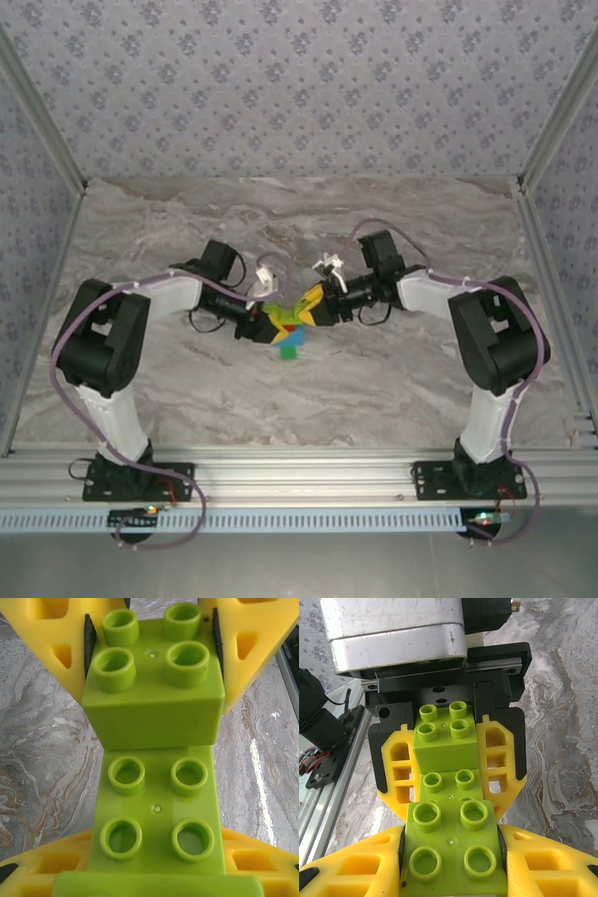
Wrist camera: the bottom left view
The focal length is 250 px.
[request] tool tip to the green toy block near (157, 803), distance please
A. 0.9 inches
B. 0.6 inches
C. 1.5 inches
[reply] C
